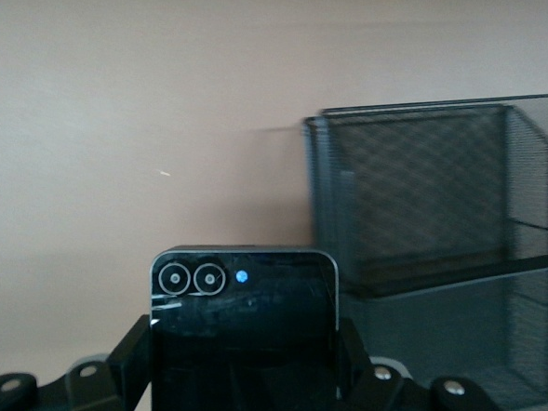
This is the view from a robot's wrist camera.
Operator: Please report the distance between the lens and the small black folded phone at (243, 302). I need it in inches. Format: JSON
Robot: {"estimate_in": 5.6}
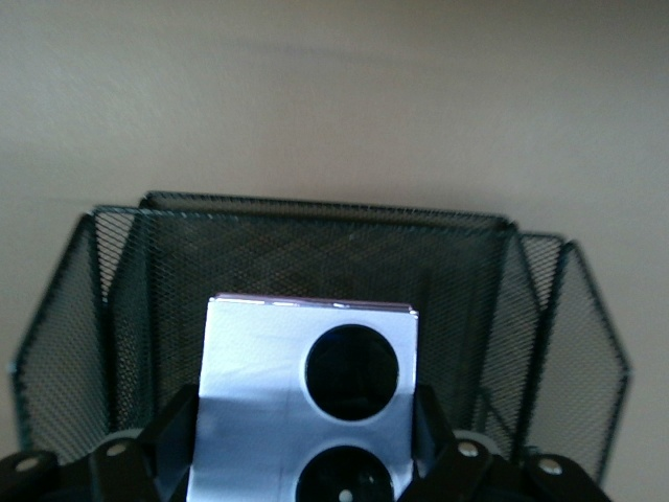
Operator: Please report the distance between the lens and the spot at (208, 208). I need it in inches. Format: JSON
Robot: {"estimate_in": 10.1}
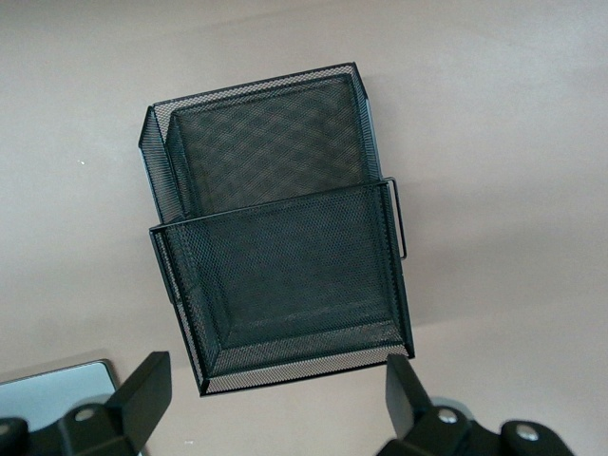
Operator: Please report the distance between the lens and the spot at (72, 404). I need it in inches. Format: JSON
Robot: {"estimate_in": 23.0}
